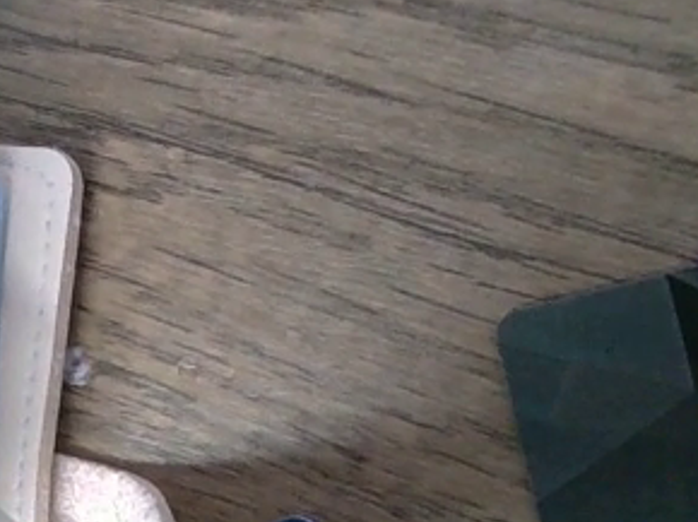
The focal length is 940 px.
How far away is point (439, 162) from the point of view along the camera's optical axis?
11.4 cm

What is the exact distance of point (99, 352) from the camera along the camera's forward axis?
124 mm

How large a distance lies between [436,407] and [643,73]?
4.2cm

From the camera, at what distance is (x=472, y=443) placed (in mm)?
112

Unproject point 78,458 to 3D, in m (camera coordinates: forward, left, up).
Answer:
(0.125, 0.037, -0.027)

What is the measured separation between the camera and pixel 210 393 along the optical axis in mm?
120

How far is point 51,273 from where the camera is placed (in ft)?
0.395

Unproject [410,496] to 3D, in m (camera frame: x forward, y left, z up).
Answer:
(0.114, -0.007, -0.028)

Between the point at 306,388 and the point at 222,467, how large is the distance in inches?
0.62

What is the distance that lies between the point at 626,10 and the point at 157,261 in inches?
2.39

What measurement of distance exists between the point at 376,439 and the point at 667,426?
3.2 cm

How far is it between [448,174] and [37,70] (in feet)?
0.189

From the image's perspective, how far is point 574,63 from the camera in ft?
0.361

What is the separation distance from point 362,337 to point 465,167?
0.023 metres

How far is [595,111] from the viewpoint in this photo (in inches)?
4.31

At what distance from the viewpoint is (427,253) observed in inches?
4.48

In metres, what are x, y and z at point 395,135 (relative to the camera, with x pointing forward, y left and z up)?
(0.115, -0.005, 0.014)

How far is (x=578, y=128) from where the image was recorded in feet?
0.360
